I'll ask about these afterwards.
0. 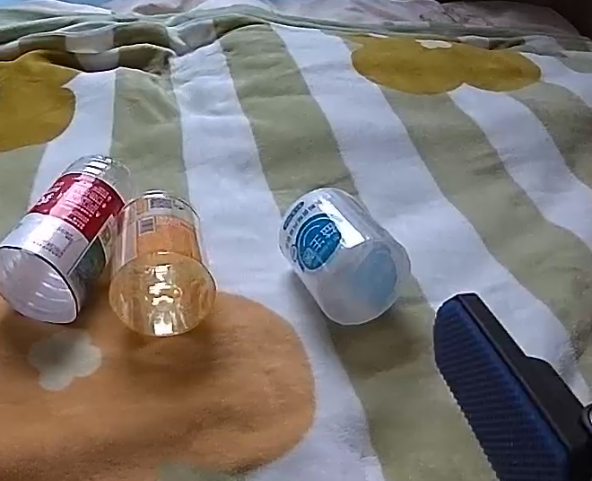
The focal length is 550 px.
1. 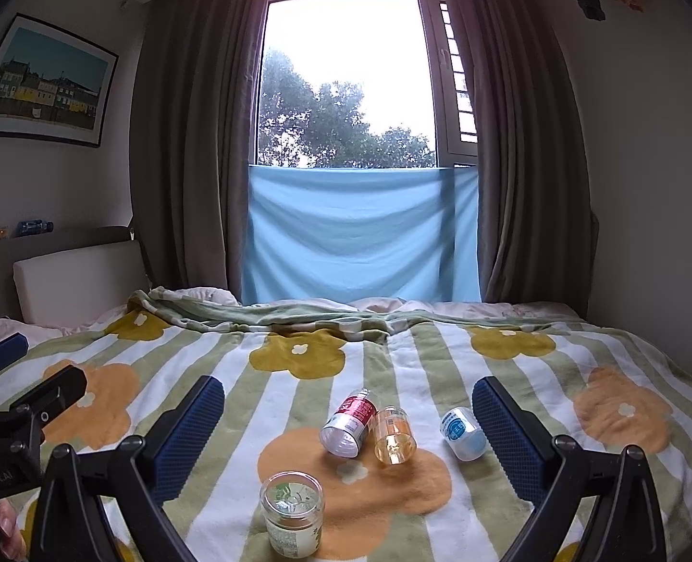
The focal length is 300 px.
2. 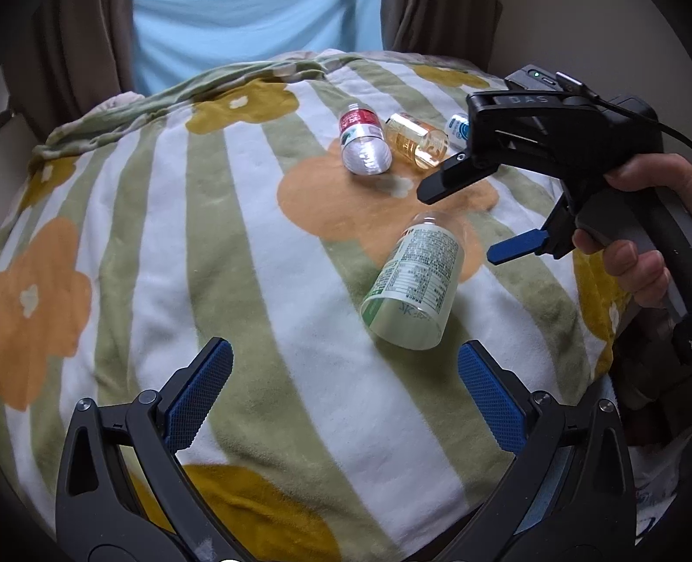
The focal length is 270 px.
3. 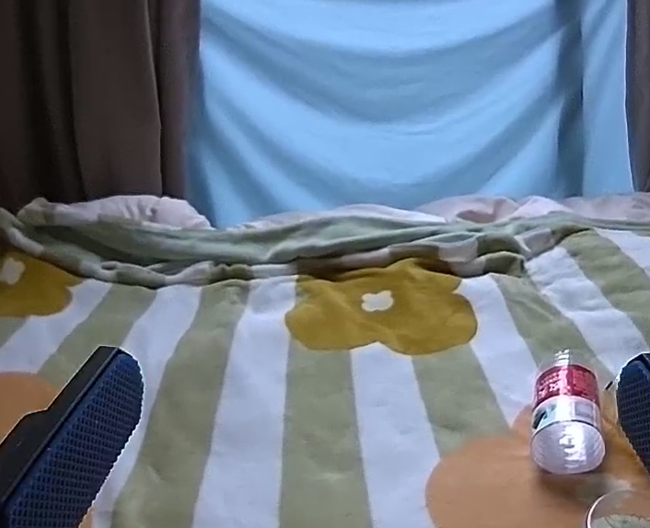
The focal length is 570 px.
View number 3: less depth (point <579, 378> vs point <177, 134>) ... Point <579, 378>.
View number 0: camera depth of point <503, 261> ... 38.5 cm.
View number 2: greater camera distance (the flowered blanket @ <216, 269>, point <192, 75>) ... Point <192, 75>.
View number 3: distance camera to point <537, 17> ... 118.2 cm.
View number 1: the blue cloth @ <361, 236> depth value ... 125.2 cm.
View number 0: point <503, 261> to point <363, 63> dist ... 31.2 cm.
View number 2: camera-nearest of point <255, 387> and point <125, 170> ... Point <255, 387>.
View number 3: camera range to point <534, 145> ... 127.9 cm.
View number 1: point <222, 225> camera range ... 110.4 cm.
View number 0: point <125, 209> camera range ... 34.0 cm.
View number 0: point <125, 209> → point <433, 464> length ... 23.8 cm.
